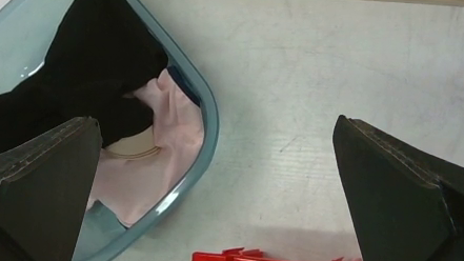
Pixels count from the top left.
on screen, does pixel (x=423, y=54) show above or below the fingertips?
Above.

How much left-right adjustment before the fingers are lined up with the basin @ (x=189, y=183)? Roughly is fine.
2 centimetres to the left.

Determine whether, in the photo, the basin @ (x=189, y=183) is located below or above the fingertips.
Below.

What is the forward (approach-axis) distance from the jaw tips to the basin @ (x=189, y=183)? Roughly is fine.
8 centimetres.

